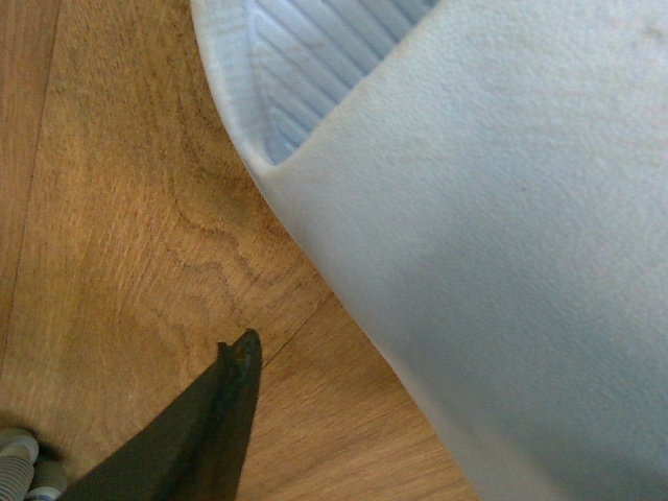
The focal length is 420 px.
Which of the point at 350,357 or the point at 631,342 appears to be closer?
the point at 631,342

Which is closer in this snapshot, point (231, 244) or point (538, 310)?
point (538, 310)

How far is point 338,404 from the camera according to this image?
15.7 centimetres

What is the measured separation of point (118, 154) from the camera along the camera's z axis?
12.9 cm

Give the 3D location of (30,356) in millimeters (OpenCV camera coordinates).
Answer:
(-154, 51, 210)

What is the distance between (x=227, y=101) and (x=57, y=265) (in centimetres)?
11.8

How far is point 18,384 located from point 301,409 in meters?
0.175

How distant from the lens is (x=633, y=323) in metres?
0.066

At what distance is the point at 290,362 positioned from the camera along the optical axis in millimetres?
154

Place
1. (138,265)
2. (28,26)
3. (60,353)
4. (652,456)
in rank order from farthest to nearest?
(60,353) → (138,265) → (28,26) → (652,456)

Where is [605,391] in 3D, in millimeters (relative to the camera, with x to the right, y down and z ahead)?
(45, 23, 68)

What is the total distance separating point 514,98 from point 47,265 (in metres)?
0.179

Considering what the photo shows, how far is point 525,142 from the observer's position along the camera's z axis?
0.070 meters

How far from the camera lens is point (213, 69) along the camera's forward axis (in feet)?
0.307

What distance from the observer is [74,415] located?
230mm

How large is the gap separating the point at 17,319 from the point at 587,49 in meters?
0.239

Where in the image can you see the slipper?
[501,262]

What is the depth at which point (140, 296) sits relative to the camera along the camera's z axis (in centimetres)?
16.1
